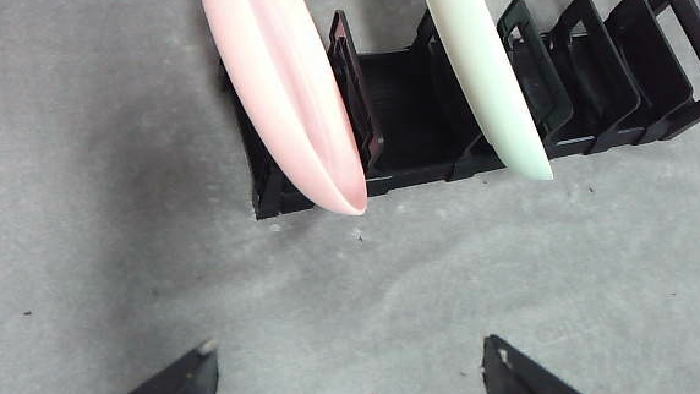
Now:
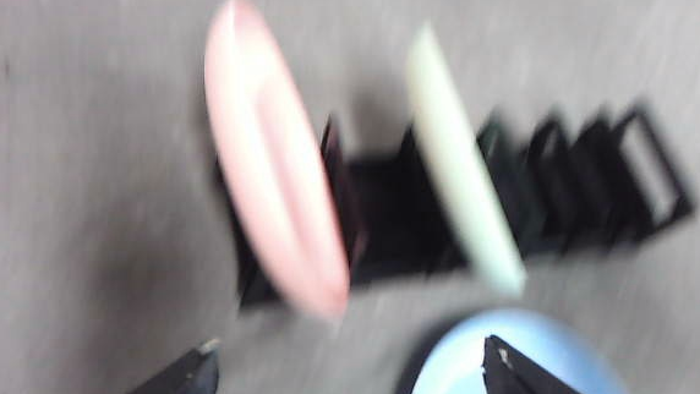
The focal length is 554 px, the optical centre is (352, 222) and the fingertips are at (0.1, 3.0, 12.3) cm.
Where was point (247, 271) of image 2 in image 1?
[261, 178]
